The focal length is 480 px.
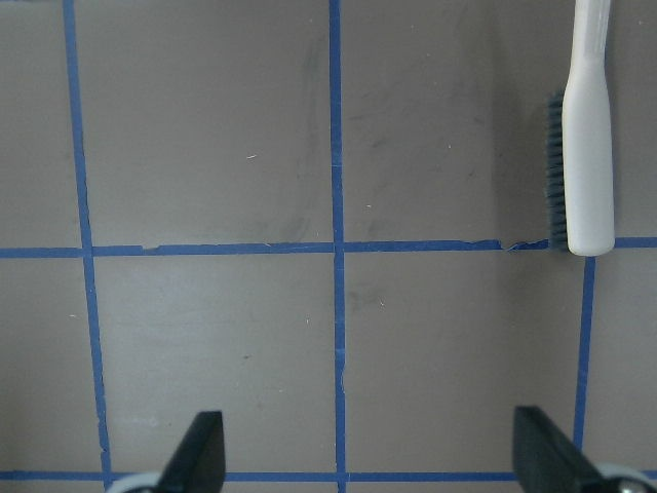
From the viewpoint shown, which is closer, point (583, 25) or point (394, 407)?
point (583, 25)

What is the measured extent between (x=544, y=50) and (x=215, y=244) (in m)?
0.351

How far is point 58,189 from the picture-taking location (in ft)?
1.504

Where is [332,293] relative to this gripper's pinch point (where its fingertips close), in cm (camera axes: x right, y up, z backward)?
(-1.0, 1.4, -30.5)

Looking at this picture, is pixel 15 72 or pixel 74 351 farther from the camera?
pixel 74 351

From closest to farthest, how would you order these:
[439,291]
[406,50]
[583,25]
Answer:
[583,25] → [406,50] → [439,291]

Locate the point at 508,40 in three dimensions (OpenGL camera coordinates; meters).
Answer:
(0.160, 0.186, -0.425)

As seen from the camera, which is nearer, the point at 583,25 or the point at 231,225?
the point at 583,25

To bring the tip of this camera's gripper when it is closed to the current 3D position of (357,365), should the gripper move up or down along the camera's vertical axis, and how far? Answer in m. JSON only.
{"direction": "down", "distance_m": 0.059}

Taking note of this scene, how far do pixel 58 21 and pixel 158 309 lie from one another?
28.4 centimetres

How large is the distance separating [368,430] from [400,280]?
0.523ft

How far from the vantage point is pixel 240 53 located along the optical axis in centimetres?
43.4

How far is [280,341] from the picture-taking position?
0.475 m

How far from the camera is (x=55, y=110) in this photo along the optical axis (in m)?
0.447

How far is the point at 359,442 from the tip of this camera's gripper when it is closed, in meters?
0.358

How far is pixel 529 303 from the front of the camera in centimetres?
46.1

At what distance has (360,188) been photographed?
449 mm

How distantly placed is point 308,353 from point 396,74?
279 mm

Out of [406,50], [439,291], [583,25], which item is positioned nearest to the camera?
[583,25]

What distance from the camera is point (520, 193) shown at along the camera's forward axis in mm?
445

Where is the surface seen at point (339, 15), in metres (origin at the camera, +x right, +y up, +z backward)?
(0.008, 0.208, -0.427)

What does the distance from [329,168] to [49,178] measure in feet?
0.882

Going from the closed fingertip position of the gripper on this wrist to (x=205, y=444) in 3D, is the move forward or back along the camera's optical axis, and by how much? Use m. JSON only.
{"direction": "back", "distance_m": 0.035}

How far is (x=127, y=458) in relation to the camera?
1.641 ft

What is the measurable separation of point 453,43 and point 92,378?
0.479m

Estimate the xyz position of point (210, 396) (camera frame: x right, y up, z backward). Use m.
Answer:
(-0.121, -0.152, -0.486)

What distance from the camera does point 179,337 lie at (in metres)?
0.478
